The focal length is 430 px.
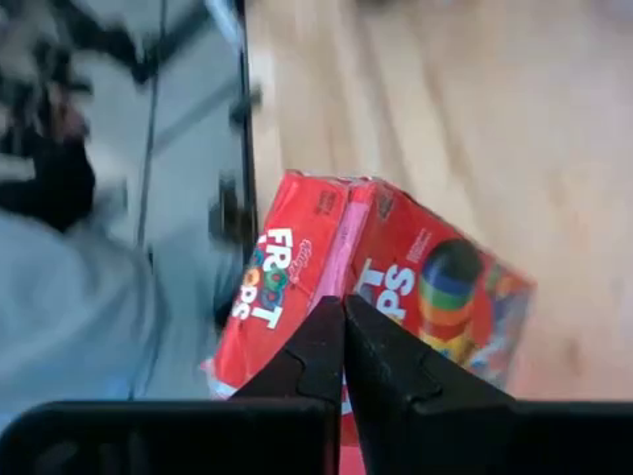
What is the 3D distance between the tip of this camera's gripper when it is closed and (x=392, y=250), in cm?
3.0

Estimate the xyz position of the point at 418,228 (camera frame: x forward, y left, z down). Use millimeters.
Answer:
(134, -32, -3)

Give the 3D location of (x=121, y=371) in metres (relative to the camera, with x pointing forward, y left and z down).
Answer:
(0.781, 0.368, 0.253)

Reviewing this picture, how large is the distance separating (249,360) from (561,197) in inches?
10.53

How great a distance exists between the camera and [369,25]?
0.476 meters

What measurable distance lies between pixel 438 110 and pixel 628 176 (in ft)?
0.518

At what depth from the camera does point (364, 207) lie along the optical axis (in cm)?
12.2

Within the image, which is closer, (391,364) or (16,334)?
(391,364)

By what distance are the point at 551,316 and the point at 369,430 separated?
9.89 inches

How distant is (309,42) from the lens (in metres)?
0.537

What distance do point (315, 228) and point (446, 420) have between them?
0.084 meters

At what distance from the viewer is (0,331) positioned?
68.4 centimetres

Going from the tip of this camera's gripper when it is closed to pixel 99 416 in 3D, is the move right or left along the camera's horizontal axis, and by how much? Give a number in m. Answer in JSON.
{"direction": "left", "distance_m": 0.023}

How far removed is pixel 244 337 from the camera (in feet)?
0.423

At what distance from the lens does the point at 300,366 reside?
0.221 ft

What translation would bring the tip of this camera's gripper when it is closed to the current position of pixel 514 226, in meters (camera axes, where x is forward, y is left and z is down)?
(0.206, -0.139, -0.027)

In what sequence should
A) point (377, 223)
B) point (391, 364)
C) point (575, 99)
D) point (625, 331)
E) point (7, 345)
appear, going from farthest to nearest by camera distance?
point (7, 345), point (575, 99), point (625, 331), point (377, 223), point (391, 364)

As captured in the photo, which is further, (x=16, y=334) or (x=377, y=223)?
(x=16, y=334)

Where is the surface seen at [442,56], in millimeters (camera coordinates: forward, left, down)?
(402, -117, -169)

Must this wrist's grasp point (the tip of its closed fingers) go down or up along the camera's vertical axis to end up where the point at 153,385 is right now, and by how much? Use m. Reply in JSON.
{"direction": "down", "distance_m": 0.271}

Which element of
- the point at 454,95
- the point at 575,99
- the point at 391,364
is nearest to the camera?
the point at 391,364

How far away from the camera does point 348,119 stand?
454 mm

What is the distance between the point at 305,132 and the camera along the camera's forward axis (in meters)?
0.491

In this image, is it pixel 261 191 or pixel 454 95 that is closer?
pixel 454 95

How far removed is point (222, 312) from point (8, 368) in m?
0.423

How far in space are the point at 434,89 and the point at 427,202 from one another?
112 millimetres

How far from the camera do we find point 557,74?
0.330m
